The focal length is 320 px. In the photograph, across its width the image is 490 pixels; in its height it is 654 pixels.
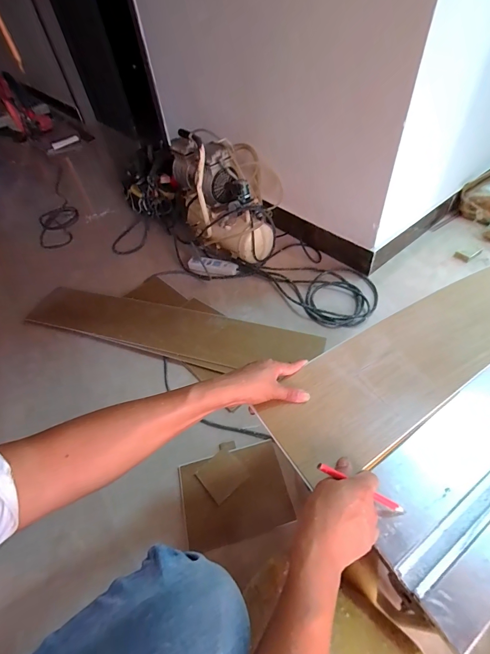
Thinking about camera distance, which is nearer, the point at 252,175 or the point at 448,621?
the point at 448,621

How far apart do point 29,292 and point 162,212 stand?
65.0cm

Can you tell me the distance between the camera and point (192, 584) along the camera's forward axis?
11.60 inches

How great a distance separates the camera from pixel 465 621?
34.8 cm

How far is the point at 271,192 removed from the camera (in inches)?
48.60

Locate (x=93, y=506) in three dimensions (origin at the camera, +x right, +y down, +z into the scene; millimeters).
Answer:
(-345, 408, 727)

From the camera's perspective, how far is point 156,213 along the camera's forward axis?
144.0 centimetres

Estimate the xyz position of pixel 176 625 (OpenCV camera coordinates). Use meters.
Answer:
(-0.057, 0.249, 0.264)

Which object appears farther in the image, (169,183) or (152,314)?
(169,183)

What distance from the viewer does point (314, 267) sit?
1165 millimetres

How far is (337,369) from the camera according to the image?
0.54m

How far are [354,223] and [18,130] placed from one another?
2248 mm

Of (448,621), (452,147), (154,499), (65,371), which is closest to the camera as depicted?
(448,621)

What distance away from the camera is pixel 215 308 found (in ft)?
3.70

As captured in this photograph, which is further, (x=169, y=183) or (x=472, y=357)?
(x=169, y=183)

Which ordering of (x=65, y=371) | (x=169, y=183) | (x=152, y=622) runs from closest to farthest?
(x=152, y=622)
(x=65, y=371)
(x=169, y=183)

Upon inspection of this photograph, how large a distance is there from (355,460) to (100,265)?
1223 mm

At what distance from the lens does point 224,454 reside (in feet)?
2.47

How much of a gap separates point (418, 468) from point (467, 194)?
1.26 metres

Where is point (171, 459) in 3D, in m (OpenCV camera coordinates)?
(-0.179, 0.323, 0.778)

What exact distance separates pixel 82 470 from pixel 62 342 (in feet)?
2.69

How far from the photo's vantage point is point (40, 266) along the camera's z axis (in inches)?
54.92

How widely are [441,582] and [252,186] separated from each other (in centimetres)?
124.7
